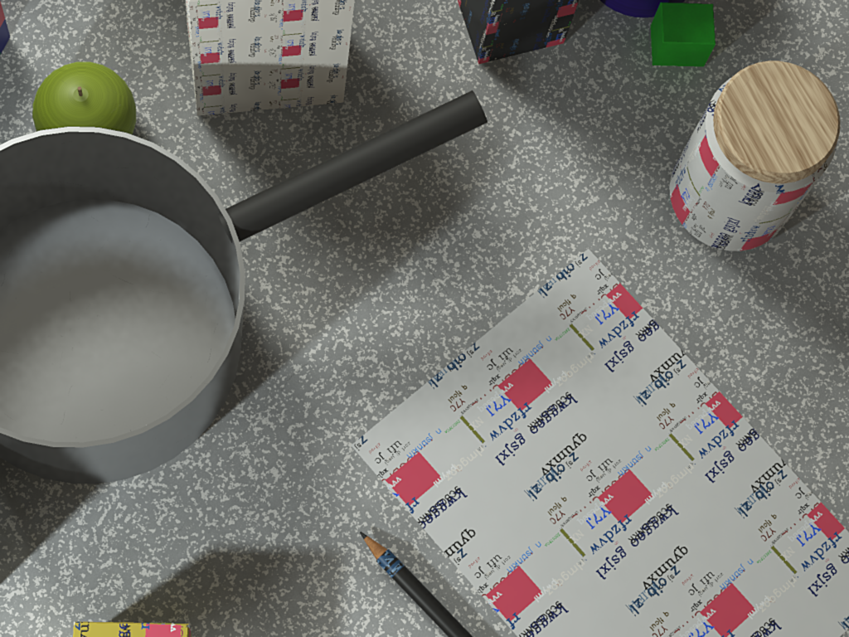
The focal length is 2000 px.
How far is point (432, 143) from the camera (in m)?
1.209
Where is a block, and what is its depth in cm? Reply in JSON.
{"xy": [682, 34], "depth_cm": 134.9}
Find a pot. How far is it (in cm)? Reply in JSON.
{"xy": [139, 289], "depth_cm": 130.2}
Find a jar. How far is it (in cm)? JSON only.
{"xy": [754, 155], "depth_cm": 121.8}
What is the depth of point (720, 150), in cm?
123.4
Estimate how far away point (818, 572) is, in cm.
128.8
